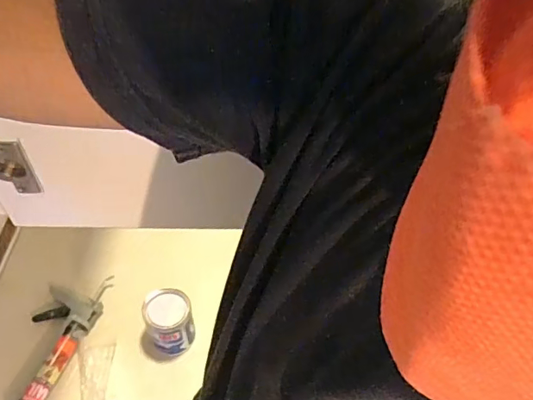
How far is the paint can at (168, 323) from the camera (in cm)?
106.4
